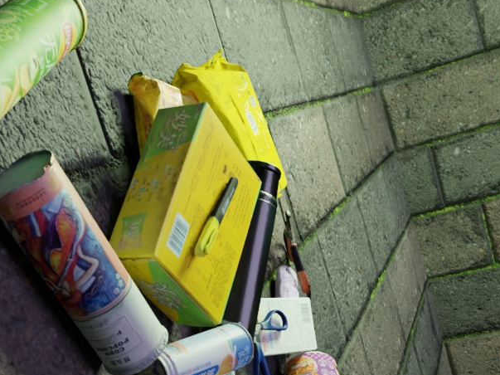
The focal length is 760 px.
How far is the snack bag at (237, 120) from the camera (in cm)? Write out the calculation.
Opposite edges: (175, 72), (286, 184)
Real span parallel to the image plane ≈ 22.7 cm
Span in the image = √((286 - 175)² + (184 - 72)²) = 158 px
Depth = focal length × real span / span in the image = 760 × 22.7 / 158 = 109.2 cm
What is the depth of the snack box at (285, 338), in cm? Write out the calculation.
Opposite edges: (254, 333), (315, 333)
Real span parallel to the image plane ≈ 9.3 cm
Span in the image = 315 - 254 = 61 px
Depth = focal length × real span / span in the image = 760 × 9.3 / 61 = 115.9 cm
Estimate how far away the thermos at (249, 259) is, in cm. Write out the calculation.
Opposite edges: (268, 163), (240, 323)
Real span parallel to the image plane ≈ 21.0 cm
Span in the image = √((268 - 240)² + (323 - 163)²) = 162 px
Depth = focal length × real span / span in the image = 760 × 21.0 / 162 = 98.5 cm
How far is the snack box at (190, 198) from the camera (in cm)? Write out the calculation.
Opposite edges: (214, 113), (157, 307)
Real span parallel to the image plane ≈ 23.3 cm
Span in the image = √((214 - 157)² + (307 - 113)²) = 202 px
Depth = focal length × real span / span in the image = 760 × 23.3 / 202 = 87.7 cm
